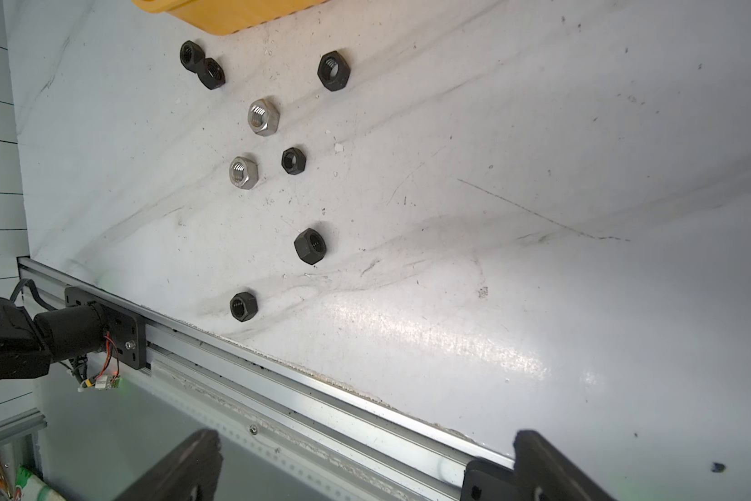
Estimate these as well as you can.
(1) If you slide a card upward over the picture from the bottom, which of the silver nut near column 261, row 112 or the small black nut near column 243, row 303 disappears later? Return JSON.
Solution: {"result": "the silver nut"}
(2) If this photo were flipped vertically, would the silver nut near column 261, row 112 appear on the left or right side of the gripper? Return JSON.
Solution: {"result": "left"}
